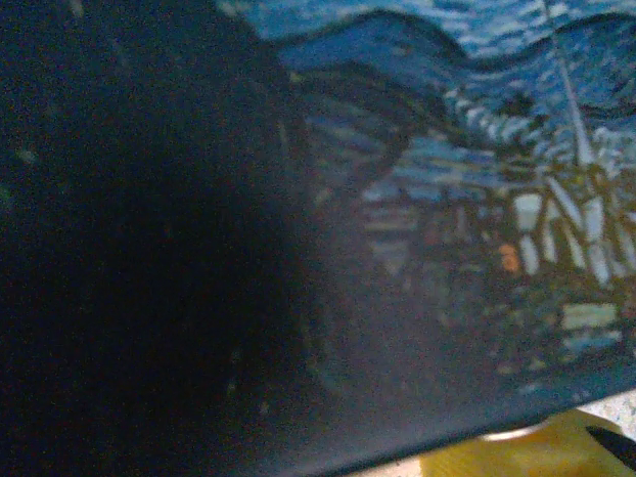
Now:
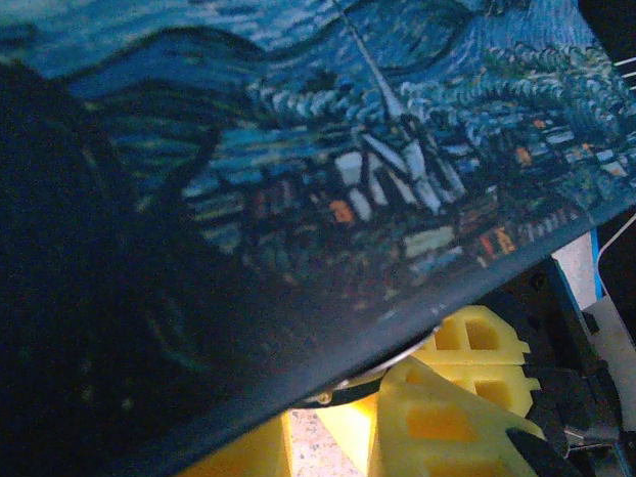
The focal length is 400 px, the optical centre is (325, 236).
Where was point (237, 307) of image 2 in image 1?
moved
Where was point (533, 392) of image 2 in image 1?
out of view
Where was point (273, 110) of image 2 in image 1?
moved
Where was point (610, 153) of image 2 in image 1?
out of view
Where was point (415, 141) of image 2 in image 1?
moved
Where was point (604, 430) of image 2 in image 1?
out of view
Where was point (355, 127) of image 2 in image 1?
moved
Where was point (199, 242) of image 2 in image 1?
moved
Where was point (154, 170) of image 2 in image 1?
moved
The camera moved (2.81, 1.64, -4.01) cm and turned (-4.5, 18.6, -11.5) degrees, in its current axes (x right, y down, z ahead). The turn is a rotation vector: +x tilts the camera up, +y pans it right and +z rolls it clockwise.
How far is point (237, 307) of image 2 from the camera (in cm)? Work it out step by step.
In image 1: it moved, so can't triangulate
Estimated depth ≈ 5.0 cm
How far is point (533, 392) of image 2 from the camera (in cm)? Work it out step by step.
In image 1: out of view, so can't triangulate
Estimated depth ≈ 11.6 cm
